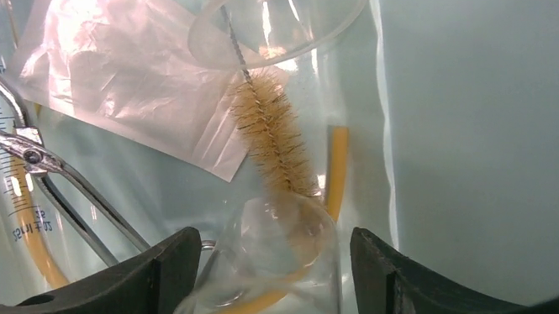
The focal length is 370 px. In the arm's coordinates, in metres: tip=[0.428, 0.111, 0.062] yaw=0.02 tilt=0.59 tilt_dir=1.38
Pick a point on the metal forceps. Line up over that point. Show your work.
Metal forceps: pixel (28, 151)
Spot straight below the gripper: (266, 210)
Error right in the image ≈ -0.090 m
Error up in the image ≈ 0.036 m
Image right, in the arm's axes = (cos(yaw), sin(yaw)) = (cos(0.02), sin(0.02)) = (1.000, 0.020)
Image up, in the arm's axes = (-sin(yaw), cos(yaw)) = (-0.020, 1.000)
Move = error right × image right + error up × image up = -0.090 × (1.000, 0.020) + 0.036 × (-0.020, 1.000) = (-0.091, 0.034) m
Target = tip + move = (0.428, 0.111) + (-0.091, 0.034) = (0.337, 0.145) m
Length of the move = √((-0.091)² + 0.034²) = 0.097 m
Lined up already (within 0.02 m)? 0.097 ≥ 0.02, so no
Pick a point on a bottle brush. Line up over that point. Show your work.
Bottle brush: pixel (276, 130)
Spot straight below the gripper: (266, 210)
Error right in the image ≈ 0.006 m
Error up in the image ≈ 0.039 m
Image right, in the arm's axes = (cos(yaw), sin(yaw)) = (cos(0.02), sin(0.02)) = (1.000, 0.020)
Image up, in the arm's axes = (-sin(yaw), cos(yaw)) = (-0.020, 1.000)
Move = error right × image right + error up × image up = 0.006 × (1.000, 0.020) + 0.039 × (-0.020, 1.000) = (0.005, 0.039) m
Target = tip + move = (0.428, 0.111) + (0.005, 0.039) = (0.433, 0.150) m
Length of the move = √(0.005² + 0.039²) = 0.039 m
Lined up already (within 0.02 m)? 0.039 ≥ 0.02, so no
